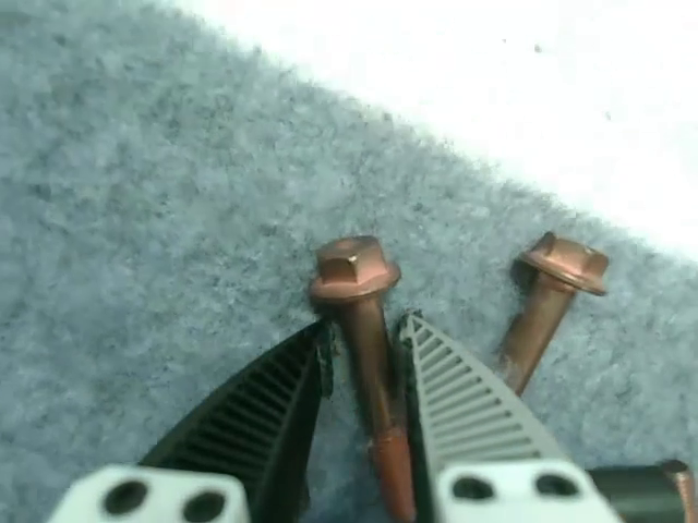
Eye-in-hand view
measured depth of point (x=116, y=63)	4.1 in
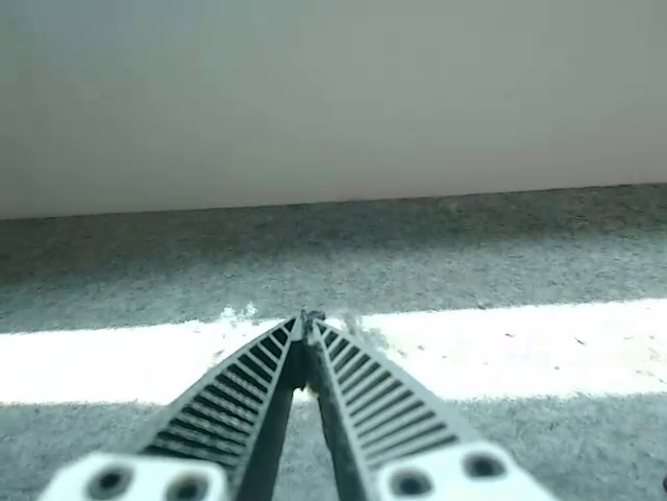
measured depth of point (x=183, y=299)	14.0 in
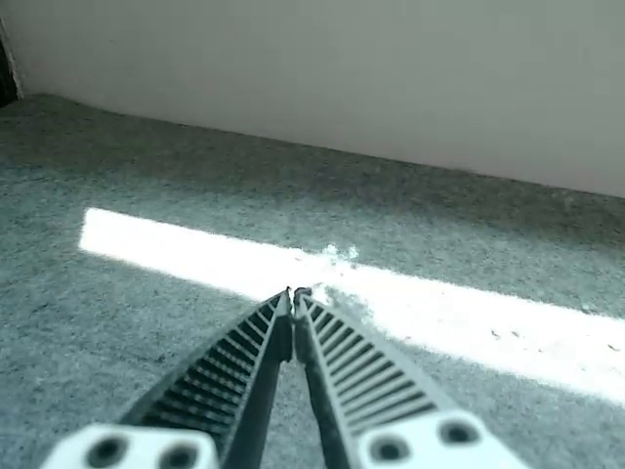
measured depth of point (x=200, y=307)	11.0 in
